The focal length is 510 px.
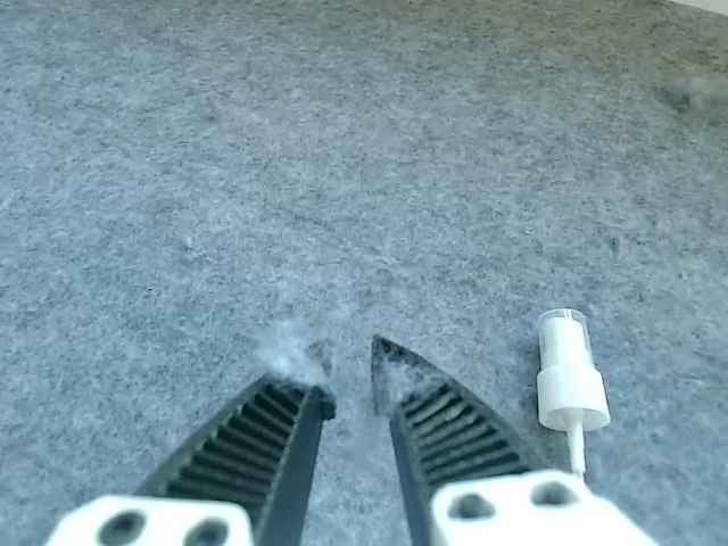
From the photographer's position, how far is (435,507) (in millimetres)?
75

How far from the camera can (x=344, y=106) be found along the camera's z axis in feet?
0.922

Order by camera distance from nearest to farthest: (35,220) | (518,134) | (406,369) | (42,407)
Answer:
(406,369), (42,407), (35,220), (518,134)

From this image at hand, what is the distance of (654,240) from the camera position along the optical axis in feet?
0.760

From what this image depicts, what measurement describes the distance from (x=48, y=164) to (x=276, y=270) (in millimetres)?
132

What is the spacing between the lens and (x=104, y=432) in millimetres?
180

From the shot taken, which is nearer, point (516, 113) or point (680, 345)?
point (680, 345)

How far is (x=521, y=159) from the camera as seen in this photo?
0.260m

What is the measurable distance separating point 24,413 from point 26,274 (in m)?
0.062

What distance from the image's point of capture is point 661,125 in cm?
27.6

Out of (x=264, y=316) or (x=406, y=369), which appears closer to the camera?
(x=406, y=369)

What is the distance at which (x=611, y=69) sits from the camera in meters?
0.303

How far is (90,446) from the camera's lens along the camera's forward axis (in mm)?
177

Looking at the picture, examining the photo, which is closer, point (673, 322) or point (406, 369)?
point (406, 369)

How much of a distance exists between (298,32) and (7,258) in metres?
0.207

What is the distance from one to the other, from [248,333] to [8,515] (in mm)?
96

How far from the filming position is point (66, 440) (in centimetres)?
17.8

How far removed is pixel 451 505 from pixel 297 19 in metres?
0.323

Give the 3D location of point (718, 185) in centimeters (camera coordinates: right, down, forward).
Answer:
(17.3, -4.2, 25.2)

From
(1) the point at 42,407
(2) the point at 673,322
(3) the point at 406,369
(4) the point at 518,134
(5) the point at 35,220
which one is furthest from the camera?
(4) the point at 518,134

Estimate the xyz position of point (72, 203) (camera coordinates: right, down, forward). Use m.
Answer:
(-0.135, -0.032, 0.238)

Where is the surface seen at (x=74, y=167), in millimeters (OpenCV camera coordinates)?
(-141, -50, 250)

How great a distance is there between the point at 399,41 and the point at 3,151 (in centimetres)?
22.5
